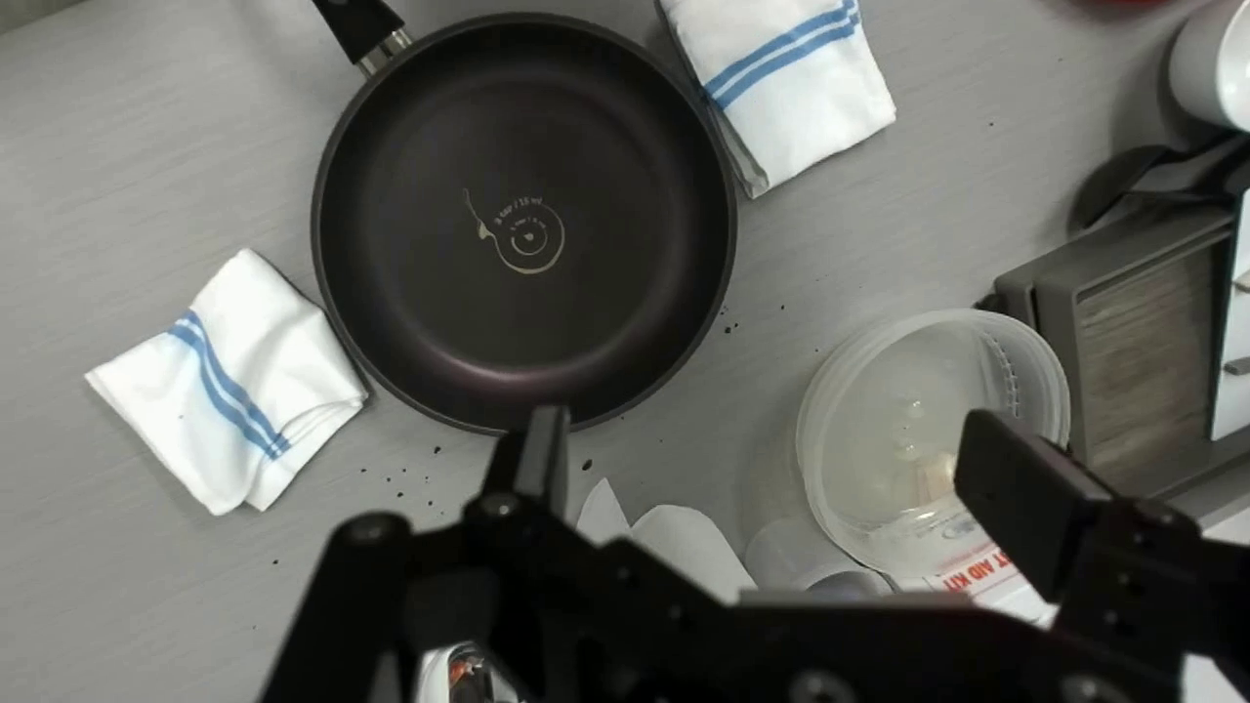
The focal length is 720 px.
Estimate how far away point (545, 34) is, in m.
0.500
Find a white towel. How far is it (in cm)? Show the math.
Position in the image: (236, 389)
Edges: (179, 318), (308, 459)
Apparent span = √((308 - 179)² + (459 - 318)²) = 191 px
Physical span ≈ 14.2 cm
Depth = focal length · physical span / apparent span = 720 · 14.2 / 191 = 53.5 cm
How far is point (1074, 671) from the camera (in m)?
0.075
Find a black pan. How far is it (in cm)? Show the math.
Position in the image: (527, 211)
Edges: (313, 215), (735, 219)
Apparent span = √((735 - 313)² + (219 - 215)²) = 422 px
Physical span ≈ 30.4 cm
Depth = focal length · physical span / apparent span = 720 · 30.4 / 422 = 51.9 cm
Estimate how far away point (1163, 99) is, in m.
0.667
